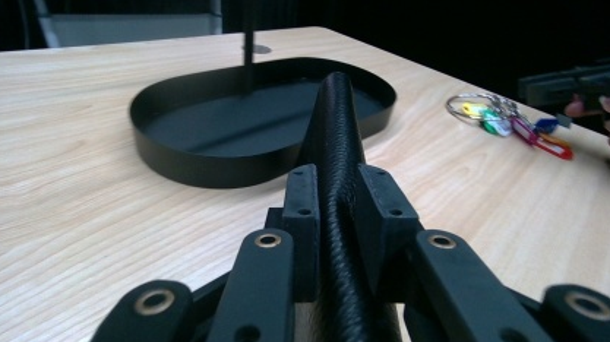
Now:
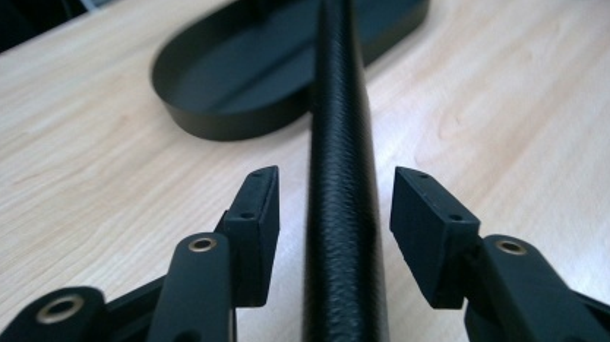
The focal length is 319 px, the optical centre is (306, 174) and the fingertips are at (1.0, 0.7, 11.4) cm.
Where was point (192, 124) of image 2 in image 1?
[161, 161]
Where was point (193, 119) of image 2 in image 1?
[167, 155]
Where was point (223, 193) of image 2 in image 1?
[180, 235]
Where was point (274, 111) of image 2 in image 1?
[252, 167]
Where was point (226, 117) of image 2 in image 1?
[203, 159]
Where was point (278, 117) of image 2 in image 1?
[253, 174]
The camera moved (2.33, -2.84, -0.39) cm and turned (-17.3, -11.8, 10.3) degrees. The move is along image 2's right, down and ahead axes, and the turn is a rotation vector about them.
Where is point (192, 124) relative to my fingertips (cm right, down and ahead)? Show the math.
Same point in image 1: (161, 161)
Lens distortion: small
Corrected for the turn = (161, 161) rotated by (17.3, 11.8, -10.3) degrees = (221, 86)
Parallax in y = 86 - 124 = -38 px
Pixels from centre = 86 - 174 = -88 px
Depth = (focal length * move down - pixels from centre * move ahead) / parallax = (319 * (-2.84) - (-88) * (-0.39)) / (-38) = (-905.96 - 34.32) / (-38) = -940.28 / (-38) = 24.7 cm
Right of the camera = (x - centre x) * depth / focal length = (192 - 306) * 24.7 / 319 = -8.8 cm
Down from the camera = (y - centre y) * depth / focal length = (124 - 174) * 24.7 / 319 = -3.9 cm
From the fingertips = (right, down, depth) - fingertips = (-8.8, -3.9, 24.7) - (1.0, 0.7, 11.4) = (-9.8, -4.6, 13.3) cm
Is that point where the fingertips would close? no
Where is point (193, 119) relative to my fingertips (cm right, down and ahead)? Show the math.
Same point in image 1: (167, 155)
Lens distortion: small
Corrected for the turn = (167, 155) rotated by (17.3, 11.8, -10.3) degrees = (225, 78)
Parallax in y = 78 - 119 = -41 px
Pixels from centre = 78 - 174 = -96 px
Depth = (focal length * move down - pixels from centre * move ahead) / parallax = (319 * (-2.84) - (-96) * (-0.39)) / (-41) = (-905.96 - 37.44) / (-41) = -943.4 / (-41) = 23.0 cm
Right of the camera = (x - centre x) * depth / focal length = (193 - 306) * 23.0 / 319 = -8.1 cm
Down from the camera = (y - centre y) * depth / focal length = (119 - 174) * 23.0 / 319 = -4.0 cm
From the fingertips = (right, down, depth) - fingertips = (-8.1, -4.0, 23.0) - (1.0, 0.7, 11.4) = (-9.1, -4.7, 11.6) cm
Is that point where the fingertips would close? no
